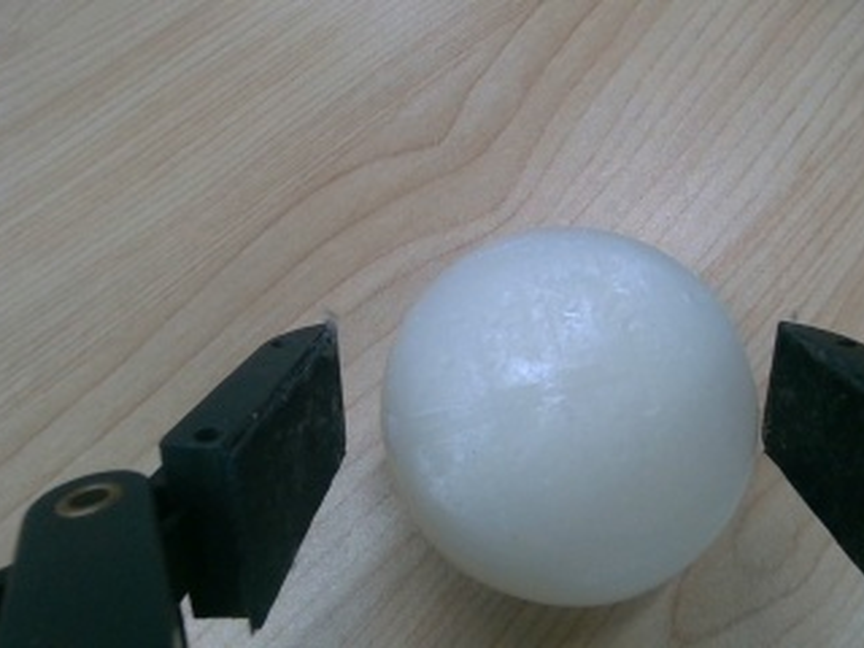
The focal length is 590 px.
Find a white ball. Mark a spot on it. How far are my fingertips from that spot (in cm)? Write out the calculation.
Where the fingertips would meet: at (544, 363), depth ≈ 11.4 cm
White ball: at (571, 390), depth ≈ 9.4 cm
Ahead = object depth - fingertip depth = 9.4 - 11.4 = -2.0 cm
Right of the fingertips ≈ 0.3 cm
Down from the fingertips ≈ 0.3 cm
Straight-line distance = √(ahead² + right² + down²) = √((-2.0)² + 0.3² + 0.3²) = 2.0 cm
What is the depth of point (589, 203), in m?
0.146
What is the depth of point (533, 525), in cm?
9.1
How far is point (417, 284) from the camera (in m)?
0.142
